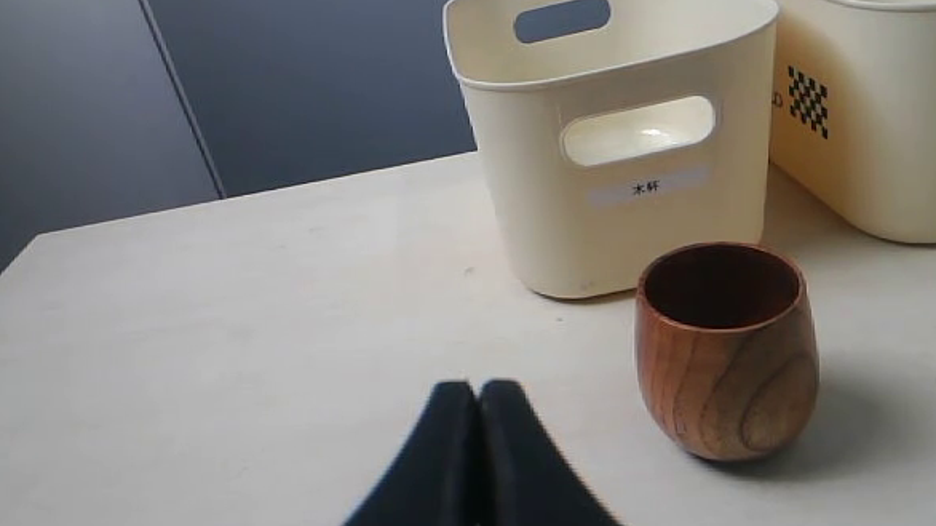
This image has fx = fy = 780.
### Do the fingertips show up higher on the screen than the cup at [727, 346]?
No.

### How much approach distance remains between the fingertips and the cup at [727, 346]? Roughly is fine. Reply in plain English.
Still 18 cm.

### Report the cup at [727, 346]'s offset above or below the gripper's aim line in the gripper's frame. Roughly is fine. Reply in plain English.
Go 8 cm down.

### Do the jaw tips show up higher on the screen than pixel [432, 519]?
Yes.

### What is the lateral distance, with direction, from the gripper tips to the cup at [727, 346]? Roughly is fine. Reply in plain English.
Approximately 10 cm right.

